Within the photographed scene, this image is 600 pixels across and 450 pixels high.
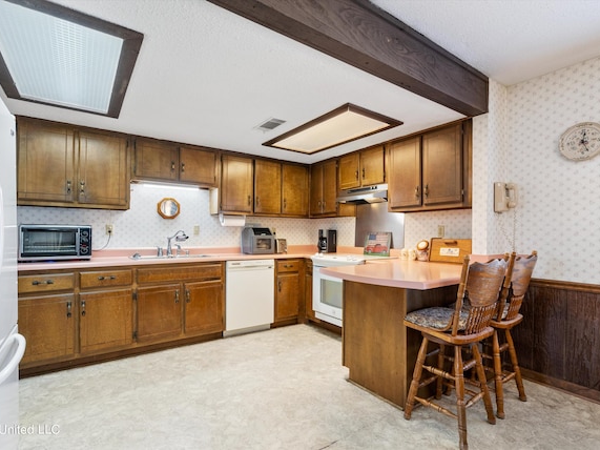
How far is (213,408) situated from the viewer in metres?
2.21

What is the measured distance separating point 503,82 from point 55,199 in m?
4.15

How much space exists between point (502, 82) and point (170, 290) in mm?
3647

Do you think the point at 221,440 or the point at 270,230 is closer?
the point at 221,440

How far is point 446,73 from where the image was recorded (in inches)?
87.1

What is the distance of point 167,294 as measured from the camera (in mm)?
3352

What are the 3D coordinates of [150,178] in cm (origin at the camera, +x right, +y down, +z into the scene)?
(-162, -51, 354)

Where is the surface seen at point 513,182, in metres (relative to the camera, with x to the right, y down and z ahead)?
(1.84, -0.37, 2.77)

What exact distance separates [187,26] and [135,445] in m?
2.30

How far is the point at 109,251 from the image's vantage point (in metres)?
3.54

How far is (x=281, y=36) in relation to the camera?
1745mm

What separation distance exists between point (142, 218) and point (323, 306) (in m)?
2.33

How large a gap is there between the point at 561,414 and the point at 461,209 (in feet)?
5.74

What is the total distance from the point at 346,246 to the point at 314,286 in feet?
2.82

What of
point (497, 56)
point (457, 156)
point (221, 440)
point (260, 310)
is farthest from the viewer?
point (260, 310)

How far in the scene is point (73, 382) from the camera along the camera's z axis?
8.62ft

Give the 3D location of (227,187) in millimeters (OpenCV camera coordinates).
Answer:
(-904, -465, 4054)

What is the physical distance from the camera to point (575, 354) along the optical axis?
239 cm

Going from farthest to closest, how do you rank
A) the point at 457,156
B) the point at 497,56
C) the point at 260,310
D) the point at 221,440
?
the point at 260,310 → the point at 457,156 → the point at 497,56 → the point at 221,440

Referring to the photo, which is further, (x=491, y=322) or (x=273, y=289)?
(x=273, y=289)

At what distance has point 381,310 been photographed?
2.31 metres

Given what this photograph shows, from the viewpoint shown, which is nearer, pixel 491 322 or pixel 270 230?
pixel 491 322

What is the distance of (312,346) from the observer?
3403mm
